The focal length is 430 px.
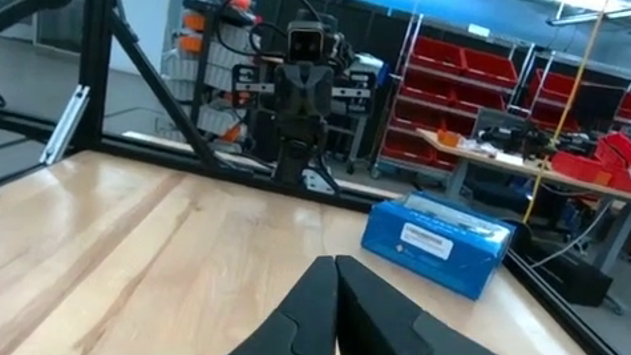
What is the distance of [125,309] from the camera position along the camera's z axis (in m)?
0.347

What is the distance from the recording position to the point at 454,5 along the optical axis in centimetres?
449.8

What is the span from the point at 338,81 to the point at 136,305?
14.23 inches

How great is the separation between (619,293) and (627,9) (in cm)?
303.6

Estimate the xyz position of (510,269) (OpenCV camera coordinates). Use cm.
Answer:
(29.3, 13.9, 65.9)

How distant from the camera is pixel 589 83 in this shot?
368.2 cm

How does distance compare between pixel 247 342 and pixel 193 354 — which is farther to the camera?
pixel 193 354

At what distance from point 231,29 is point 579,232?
3052 mm

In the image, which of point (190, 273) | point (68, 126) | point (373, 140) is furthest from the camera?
point (373, 140)

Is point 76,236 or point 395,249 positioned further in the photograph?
point 395,249

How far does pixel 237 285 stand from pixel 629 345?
2.588 meters

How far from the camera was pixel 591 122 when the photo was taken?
3707mm

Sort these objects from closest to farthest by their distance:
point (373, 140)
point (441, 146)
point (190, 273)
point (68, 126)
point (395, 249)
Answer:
1. point (190, 273)
2. point (395, 249)
3. point (68, 126)
4. point (441, 146)
5. point (373, 140)

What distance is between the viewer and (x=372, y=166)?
396.4cm

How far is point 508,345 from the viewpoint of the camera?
455 mm

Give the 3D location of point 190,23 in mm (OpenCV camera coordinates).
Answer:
(-716, -878, 2440)

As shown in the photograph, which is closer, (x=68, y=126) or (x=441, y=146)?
(x=68, y=126)

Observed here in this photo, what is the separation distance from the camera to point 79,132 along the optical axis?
26.96 inches

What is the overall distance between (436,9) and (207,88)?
2.927m

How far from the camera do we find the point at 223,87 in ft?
8.231

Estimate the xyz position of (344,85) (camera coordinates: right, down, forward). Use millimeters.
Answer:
(36, -118, 564)

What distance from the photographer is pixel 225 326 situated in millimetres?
361

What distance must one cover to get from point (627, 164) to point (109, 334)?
2783 millimetres
